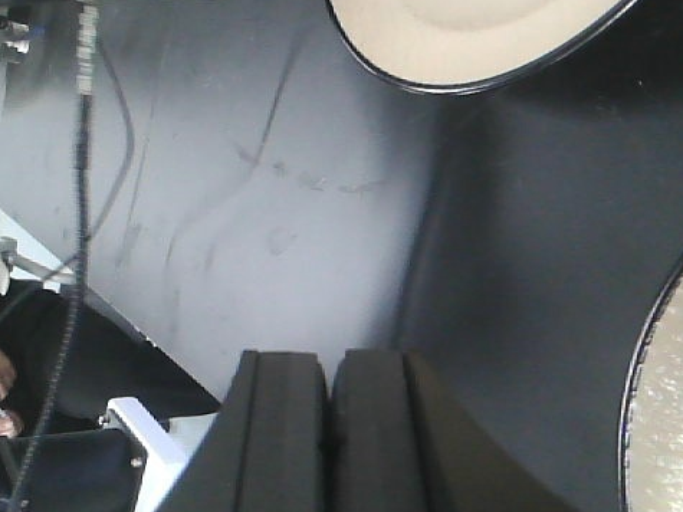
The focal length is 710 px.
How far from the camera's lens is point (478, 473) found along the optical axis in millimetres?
81

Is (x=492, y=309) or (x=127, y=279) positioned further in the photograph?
(x=127, y=279)

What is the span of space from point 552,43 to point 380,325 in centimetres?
18.1

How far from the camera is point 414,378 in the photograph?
0.104 meters

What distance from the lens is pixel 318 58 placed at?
44.3cm

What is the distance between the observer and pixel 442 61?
0.967 ft

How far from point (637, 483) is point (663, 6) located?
0.185 meters

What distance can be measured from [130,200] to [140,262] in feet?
0.203

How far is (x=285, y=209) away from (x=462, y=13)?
19.2cm

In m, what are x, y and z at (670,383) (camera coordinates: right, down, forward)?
(0.103, 0.040, 0.228)

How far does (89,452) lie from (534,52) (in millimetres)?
411

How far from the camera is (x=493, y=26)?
28.5cm

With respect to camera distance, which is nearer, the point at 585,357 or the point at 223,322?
the point at 585,357

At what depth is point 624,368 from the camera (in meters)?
0.286

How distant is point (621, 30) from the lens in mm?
298

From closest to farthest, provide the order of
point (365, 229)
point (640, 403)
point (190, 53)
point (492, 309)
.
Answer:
1. point (640, 403)
2. point (492, 309)
3. point (365, 229)
4. point (190, 53)

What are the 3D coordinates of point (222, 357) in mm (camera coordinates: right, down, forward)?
(-81, 69, 488)

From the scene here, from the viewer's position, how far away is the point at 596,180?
0.985ft

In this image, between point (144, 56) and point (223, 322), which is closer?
point (223, 322)

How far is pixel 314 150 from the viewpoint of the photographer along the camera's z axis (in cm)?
43.9

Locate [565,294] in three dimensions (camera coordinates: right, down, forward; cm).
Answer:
(9.5, 1.6, 30.7)

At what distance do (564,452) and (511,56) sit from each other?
0.163 meters

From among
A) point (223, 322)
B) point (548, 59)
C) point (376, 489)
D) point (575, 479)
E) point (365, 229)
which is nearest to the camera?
point (376, 489)
